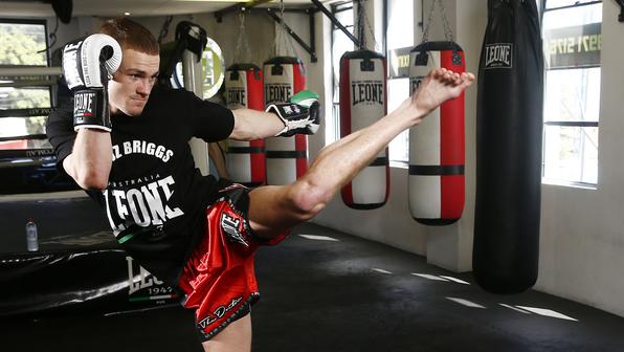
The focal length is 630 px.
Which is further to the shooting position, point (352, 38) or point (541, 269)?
point (352, 38)

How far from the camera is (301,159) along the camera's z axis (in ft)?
18.3

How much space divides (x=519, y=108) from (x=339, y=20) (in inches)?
154

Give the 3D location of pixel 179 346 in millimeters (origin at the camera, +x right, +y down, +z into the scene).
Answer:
(-691, 888, 3284)

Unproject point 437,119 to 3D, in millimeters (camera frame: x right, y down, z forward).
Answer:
(773, -346, 3857)

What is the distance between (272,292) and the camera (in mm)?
4230

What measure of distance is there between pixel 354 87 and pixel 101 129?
10.1ft

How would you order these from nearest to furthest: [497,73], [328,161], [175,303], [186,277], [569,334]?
[328,161], [186,277], [497,73], [569,334], [175,303]

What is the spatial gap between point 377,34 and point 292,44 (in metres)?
1.36

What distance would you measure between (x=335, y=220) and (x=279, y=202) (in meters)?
5.14

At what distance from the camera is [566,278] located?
154 inches

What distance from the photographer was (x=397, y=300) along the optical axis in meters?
3.99

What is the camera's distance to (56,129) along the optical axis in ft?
5.48

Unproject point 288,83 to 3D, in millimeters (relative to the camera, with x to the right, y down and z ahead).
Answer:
(-198, -781, 5281)

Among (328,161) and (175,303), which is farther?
(175,303)

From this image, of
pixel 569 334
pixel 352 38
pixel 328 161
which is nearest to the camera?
pixel 328 161

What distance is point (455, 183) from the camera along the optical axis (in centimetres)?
393

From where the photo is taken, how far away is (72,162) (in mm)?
1503

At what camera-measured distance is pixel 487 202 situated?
2816 millimetres

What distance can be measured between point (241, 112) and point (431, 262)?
325 centimetres

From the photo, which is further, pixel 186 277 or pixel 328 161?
pixel 186 277

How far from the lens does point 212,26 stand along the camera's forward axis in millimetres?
7082

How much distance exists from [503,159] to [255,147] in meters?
3.41
